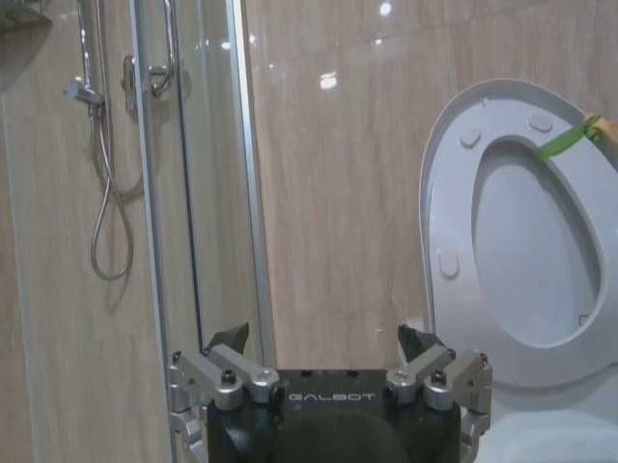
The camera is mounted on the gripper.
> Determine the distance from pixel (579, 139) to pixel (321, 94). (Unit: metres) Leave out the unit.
0.636
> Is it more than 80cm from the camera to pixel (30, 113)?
Yes.
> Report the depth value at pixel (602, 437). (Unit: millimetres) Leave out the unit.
473
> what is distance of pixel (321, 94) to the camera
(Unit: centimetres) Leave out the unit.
96.2
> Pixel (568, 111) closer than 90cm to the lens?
Yes.
